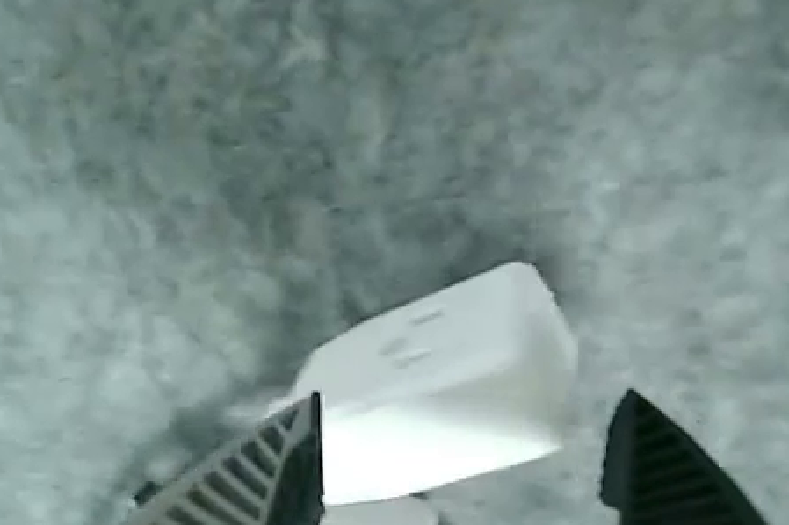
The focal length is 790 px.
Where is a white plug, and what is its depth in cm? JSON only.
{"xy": [441, 390], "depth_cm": 13.1}
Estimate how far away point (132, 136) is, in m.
0.15
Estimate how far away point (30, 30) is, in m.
0.15
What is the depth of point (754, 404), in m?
0.15
